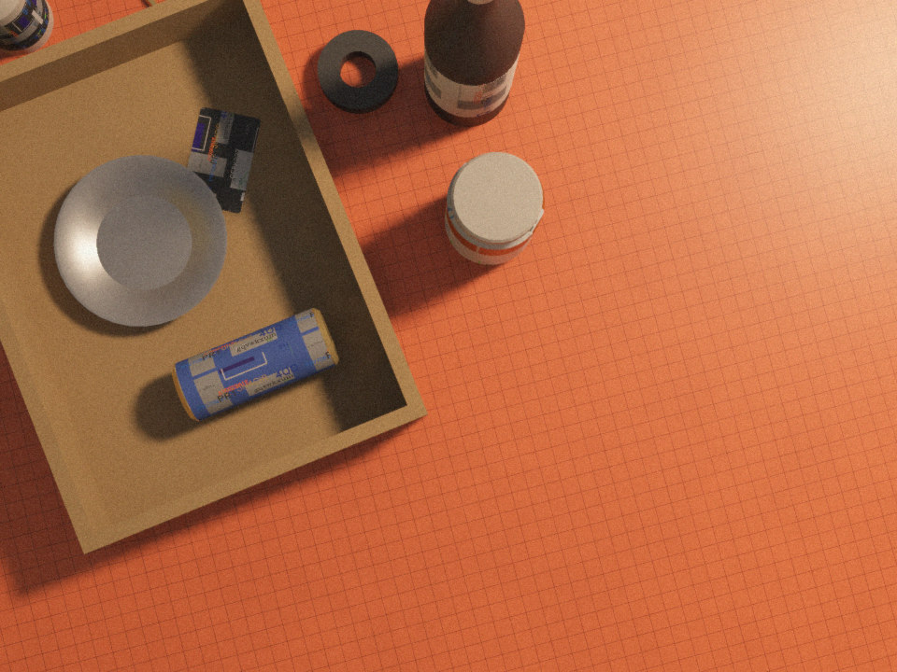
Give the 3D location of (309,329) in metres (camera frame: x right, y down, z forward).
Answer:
(-0.116, -0.006, 1.157)

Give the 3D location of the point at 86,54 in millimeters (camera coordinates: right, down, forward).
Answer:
(-304, -236, 1164)

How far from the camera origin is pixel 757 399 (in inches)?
47.82

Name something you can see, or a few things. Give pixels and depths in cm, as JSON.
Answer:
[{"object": "plate", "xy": [140, 240], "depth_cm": 120.8}]

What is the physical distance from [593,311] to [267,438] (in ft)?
1.001

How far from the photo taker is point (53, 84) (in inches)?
47.36

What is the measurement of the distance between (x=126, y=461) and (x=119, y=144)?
0.278m

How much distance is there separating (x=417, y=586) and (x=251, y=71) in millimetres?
474

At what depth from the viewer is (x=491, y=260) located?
1.182 metres

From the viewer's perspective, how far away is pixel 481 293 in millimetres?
1217

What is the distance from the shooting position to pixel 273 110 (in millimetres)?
1221

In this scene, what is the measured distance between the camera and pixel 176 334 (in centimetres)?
120.7

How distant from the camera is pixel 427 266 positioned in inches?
47.93

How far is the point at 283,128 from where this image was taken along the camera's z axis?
1.220 m

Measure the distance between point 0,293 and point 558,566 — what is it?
522 millimetres
